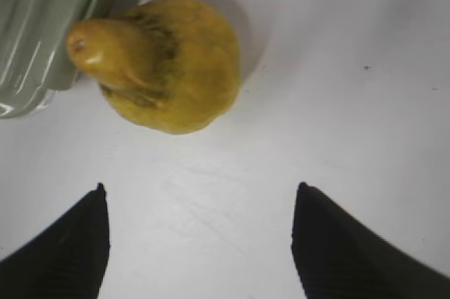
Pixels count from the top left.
**Question:** what's the side-to-side gap from the fingers to the pear at (171, 61)
Tell me briefly.
**Answer:** 1.1 cm to the left, roughly.

**Question:** my fingertips and the lunch box at (24, 30): how far apart? Tell me briefly.
**Answer:** It measures 12.9 cm.

**Question:** how far till the fingertips are even with the pear at (171, 61)
Tell me briefly.
**Answer:** Around 6.5 cm forward.

**Question:** In the picture from the camera on the wrist, what's the up/down difference between the pear at (171, 61) and the gripper's direction line? Tell me briefly.
**Answer:** You need 3.3 cm up.

